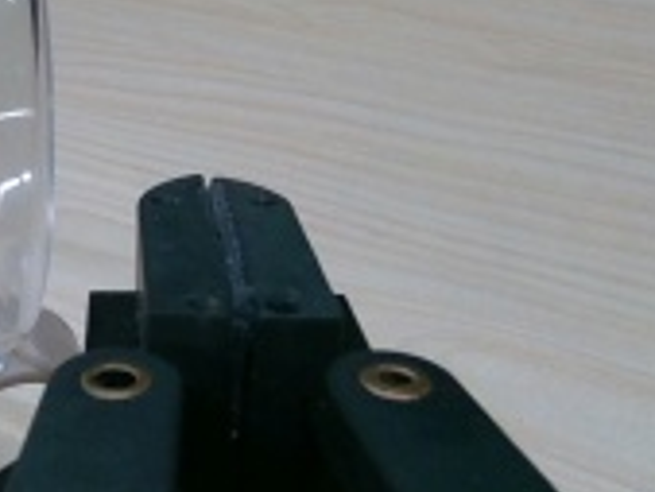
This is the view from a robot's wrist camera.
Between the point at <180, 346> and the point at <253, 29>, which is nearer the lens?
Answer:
the point at <180, 346>
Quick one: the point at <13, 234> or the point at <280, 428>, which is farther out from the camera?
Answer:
the point at <13, 234>
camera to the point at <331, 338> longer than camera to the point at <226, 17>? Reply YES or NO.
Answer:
NO
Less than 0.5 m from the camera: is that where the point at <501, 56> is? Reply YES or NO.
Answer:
YES
